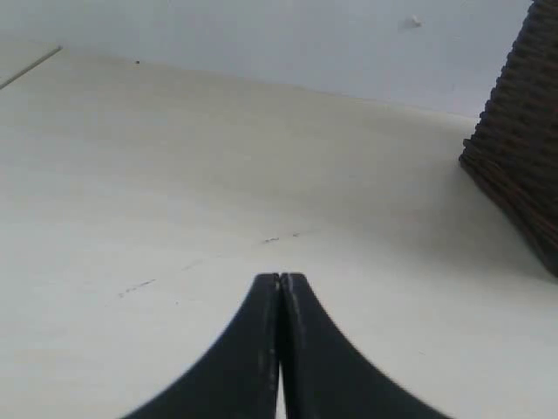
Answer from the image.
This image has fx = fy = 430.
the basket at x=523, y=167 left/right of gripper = Right.
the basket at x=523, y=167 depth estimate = 46.6 centimetres.
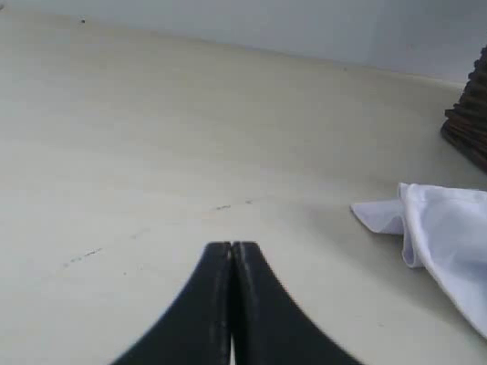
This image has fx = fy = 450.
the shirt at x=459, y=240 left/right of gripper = Right.
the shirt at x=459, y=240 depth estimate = 33.4 centimetres.
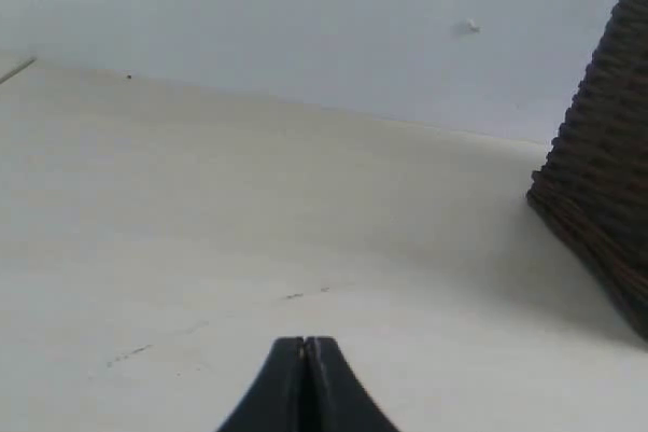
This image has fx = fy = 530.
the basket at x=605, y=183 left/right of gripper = Right.
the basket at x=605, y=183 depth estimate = 45.6 centimetres.
